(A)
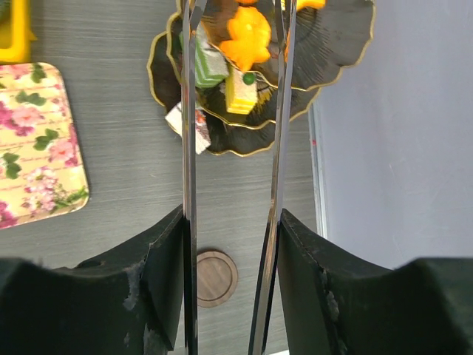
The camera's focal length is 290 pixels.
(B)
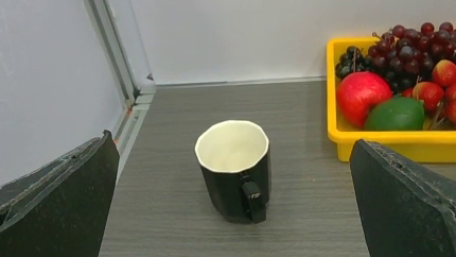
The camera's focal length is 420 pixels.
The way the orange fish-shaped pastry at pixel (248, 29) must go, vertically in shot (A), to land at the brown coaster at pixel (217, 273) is down.
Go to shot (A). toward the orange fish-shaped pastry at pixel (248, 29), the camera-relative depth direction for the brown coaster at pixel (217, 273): closer
